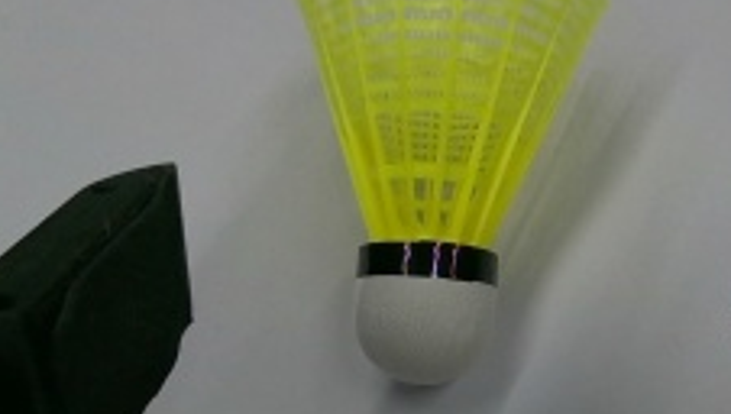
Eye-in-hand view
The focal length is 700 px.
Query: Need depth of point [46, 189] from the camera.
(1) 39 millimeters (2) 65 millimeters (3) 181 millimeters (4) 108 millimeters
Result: 3
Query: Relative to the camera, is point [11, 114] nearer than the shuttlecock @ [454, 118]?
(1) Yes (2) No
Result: 2
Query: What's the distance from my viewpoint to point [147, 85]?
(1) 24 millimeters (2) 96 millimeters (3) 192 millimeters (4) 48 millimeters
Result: 3
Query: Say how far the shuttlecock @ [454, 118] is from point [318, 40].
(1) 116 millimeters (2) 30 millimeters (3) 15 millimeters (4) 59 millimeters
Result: 2
